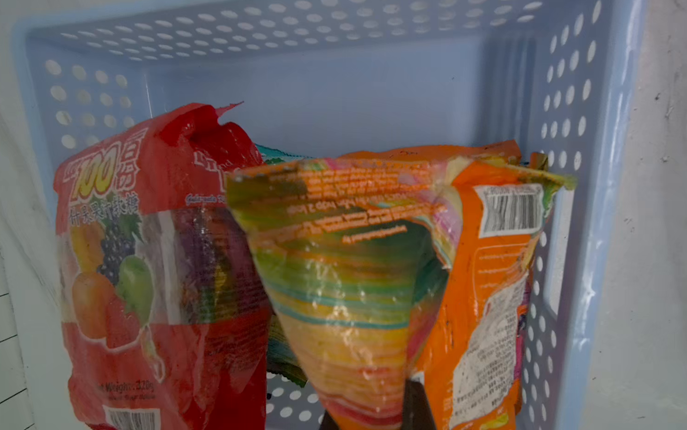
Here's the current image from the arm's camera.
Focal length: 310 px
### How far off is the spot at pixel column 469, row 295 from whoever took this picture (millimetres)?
It's 109 millimetres away.

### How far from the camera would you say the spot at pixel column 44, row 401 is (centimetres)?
I'd say 41.1 centimetres.

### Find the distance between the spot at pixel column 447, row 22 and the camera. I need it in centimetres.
18.5 centimetres.

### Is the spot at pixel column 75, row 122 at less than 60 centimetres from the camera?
yes

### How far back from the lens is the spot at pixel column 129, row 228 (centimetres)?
I'd estimate 12.6 centimetres.

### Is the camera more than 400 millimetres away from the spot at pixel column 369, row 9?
no

